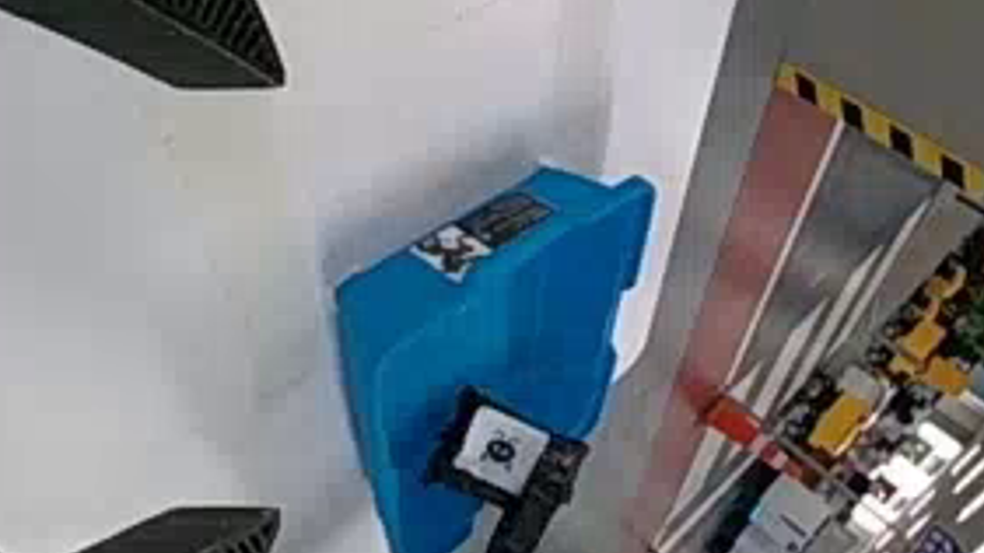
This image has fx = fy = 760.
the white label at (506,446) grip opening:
52 mm
